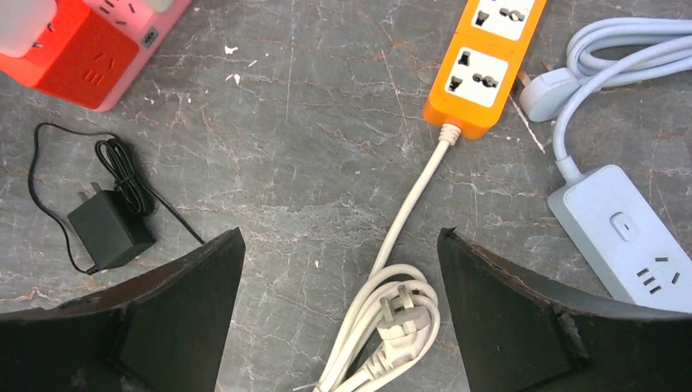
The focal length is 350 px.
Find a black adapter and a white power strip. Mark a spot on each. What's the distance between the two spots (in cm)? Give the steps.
Black adapter: at (116, 237), depth: about 25.0 cm
White power strip: at (637, 259), depth: about 22.2 cm
Difference in the image plane: about 34.9 cm
Depth difference = 25.0 - 22.2 = 2.8 cm
Straight-line distance = sqrt(difference in the image plane^2 + depth difference^2) = sqrt(34.9^2 + 2.8^2) = 35.0 cm
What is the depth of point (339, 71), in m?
0.274
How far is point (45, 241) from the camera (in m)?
0.281
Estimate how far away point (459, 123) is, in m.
0.243
